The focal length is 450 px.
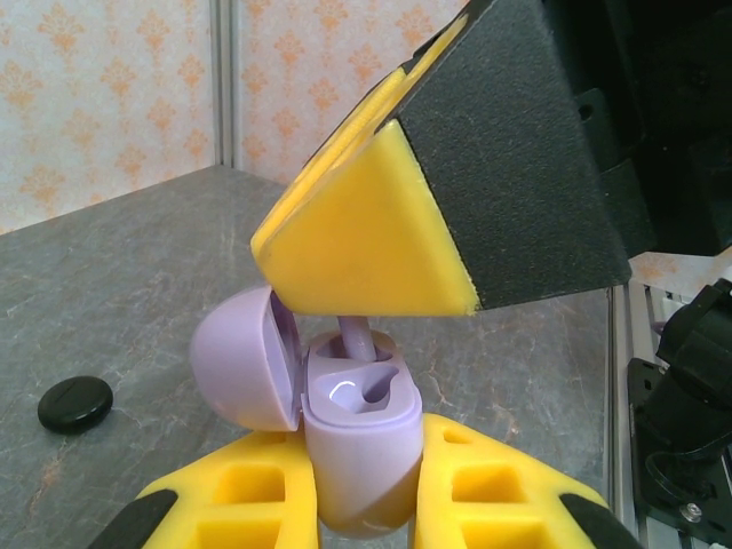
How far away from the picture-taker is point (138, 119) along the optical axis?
2.315 ft

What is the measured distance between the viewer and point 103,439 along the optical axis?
33.4cm

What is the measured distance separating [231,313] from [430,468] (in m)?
0.042

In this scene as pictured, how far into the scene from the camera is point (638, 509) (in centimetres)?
34.8

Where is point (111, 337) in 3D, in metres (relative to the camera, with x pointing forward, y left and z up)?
(0.425, 0.237, -0.059)

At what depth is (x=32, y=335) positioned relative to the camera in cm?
41.3

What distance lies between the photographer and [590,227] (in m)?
0.079

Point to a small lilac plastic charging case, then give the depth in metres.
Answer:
(360, 440), 0.070 metres

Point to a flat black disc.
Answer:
(76, 403)

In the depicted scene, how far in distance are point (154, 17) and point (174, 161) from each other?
0.740 feet

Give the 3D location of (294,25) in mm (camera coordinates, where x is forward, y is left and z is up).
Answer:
(734, 108, 410)

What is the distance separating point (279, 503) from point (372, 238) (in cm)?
4.3

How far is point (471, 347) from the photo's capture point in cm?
48.6

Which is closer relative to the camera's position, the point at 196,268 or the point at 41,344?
the point at 41,344

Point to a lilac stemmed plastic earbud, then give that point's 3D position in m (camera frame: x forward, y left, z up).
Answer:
[355,335], at (0.091, 0.001, -0.012)

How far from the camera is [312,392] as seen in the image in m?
0.078

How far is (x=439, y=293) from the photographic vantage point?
0.077 m

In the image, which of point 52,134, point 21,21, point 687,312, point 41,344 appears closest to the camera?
point 687,312

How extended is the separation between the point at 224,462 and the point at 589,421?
16.90 inches

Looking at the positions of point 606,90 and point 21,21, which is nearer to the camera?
point 606,90
